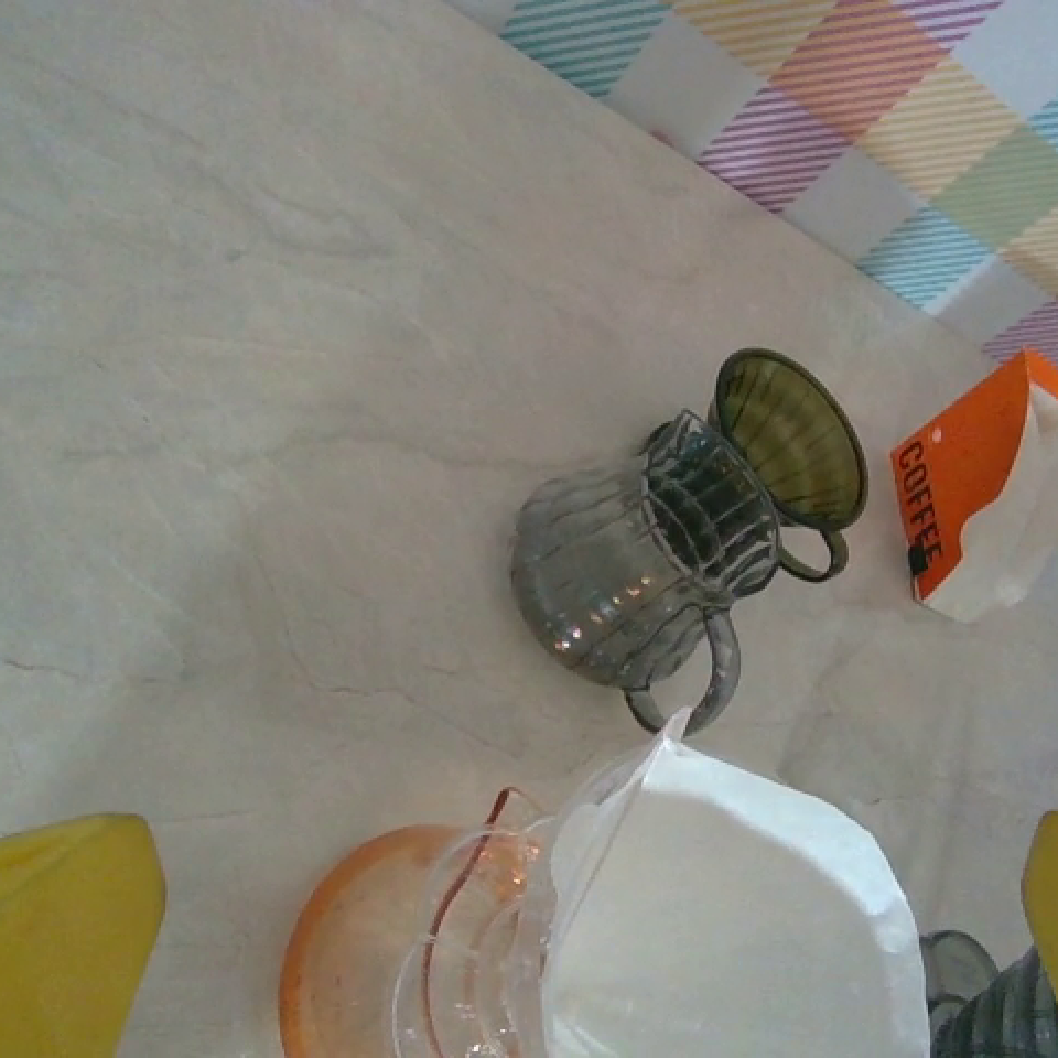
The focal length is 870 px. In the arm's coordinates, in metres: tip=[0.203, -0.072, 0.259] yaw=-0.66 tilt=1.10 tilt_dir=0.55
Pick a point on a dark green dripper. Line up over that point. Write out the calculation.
Dark green dripper: at (785, 430)
Going straight down, the gripper lands at: (139, 981)
Error right in the image ≈ 0.261 m
Error up in the image ≈ 0.280 m
Image right, in the arm's axes = (cos(yaw), sin(yaw)) = (cos(-0.66), sin(-0.66)) = (0.790, -0.613)
Image up, in the arm's axes = (-sin(yaw), cos(yaw)) = (0.613, 0.790)
Move = error right * image right + error up * image up = 0.261 * (0.790, -0.613) + 0.280 * (0.613, 0.790) = (0.378, 0.061) m
Goal = tip + move = (0.203, -0.072) + (0.378, 0.061) = (0.581, -0.011) m
Length of the move = sqrt(0.378^2 + 0.061^2) = 0.383 m
Lined up before the move (within 0.02 m)? 0.383 >= 0.02, so no
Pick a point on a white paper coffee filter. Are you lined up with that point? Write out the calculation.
White paper coffee filter: at (741, 926)
Going straight down, the gripper lands at: (139, 981)
Error right in the image ≈ 0.115 m
Error up in the image ≈ 0.008 m
Image right, in the arm's axes = (cos(yaw), sin(yaw)) = (cos(-0.66), sin(-0.66)) = (0.790, -0.613)
Image up, in the arm's axes = (-sin(yaw), cos(yaw)) = (0.613, 0.790)
Move = error right * image right + error up * image up = 0.115 * (0.790, -0.613) + 0.008 * (0.613, 0.790) = (0.096, -0.064) m
Goal = tip + move = (0.203, -0.072) + (0.096, -0.064) = (0.299, -0.136) m
Length of the move = sqrt(0.096^2 + (-0.064)^2) = 0.115 m
Lined up (within 0.02 m)? 0.115 >= 0.02, so no
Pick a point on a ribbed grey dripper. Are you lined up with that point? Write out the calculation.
Ribbed grey dripper: at (1017, 1017)
Going straight down, the gripper lands at: (139, 981)
Error right in the image ≈ 0.221 m
Error up in the image ≈ -0.012 m
Image right, in the arm's axes = (cos(yaw), sin(yaw)) = (cos(-0.66), sin(-0.66)) = (0.790, -0.613)
Image up, in the arm's axes = (-sin(yaw), cos(yaw)) = (0.613, 0.790)
Move = error right * image right + error up * image up = 0.221 * (0.790, -0.613) + (-0.012) * (0.613, 0.790) = (0.167, -0.145) m
Goal = tip + move = (0.203, -0.072) + (0.167, -0.145) = (0.370, -0.217) m
Length of the move = sqrt(0.167^2 + (-0.145)^2) = 0.221 m
Lined up (within 0.02 m)? 0.221 >= 0.02, so no
